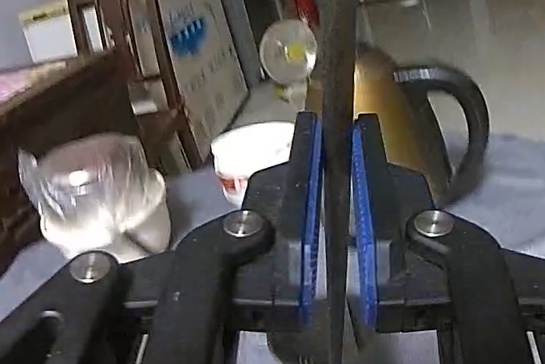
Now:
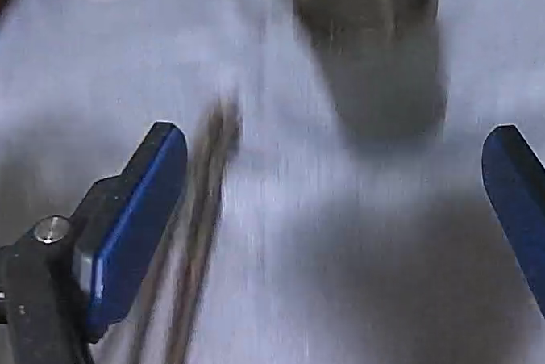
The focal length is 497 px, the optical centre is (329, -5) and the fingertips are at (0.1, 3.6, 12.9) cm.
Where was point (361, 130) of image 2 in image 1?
out of view
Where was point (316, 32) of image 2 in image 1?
[287, 359]
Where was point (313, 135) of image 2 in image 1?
out of view
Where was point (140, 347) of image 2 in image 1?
out of view
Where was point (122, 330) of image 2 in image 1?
out of view
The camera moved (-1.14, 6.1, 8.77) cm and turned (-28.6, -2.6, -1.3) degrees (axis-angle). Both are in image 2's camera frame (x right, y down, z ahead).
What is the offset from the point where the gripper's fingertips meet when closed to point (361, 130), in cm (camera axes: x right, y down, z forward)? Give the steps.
Match in image 1: out of view, so can't triangulate
Estimated depth ≈ 29.8 cm
Right of the camera ≈ 2.0 cm
Down from the camera ≈ 8.3 cm
Offset = (right, down, depth) - fingertips = (2.0, 8.3, 29.8) - (0.1, 3.6, 12.9) = (1.9, 4.7, 16.9) cm
Between the fingers? no
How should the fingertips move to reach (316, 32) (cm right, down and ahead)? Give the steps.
Match in image 1: (287, 359)
Lens distortion: too large to triangulate
Estimated depth ≈ 26.3 cm
Right of the camera = (x - centre x) * depth / focal length = (316 - 329) * 26.3 / 497 = -0.7 cm
Down from the camera = (y - centre y) * depth / focal length = (32 - (-5)) * 26.3 / 497 = 2.0 cm
Offset = (right, down, depth) - fingertips = (-0.7, 2.0, 26.3) - (0.1, 3.6, 12.9) = (-0.8, -1.6, 13.4) cm
Between the fingers? no
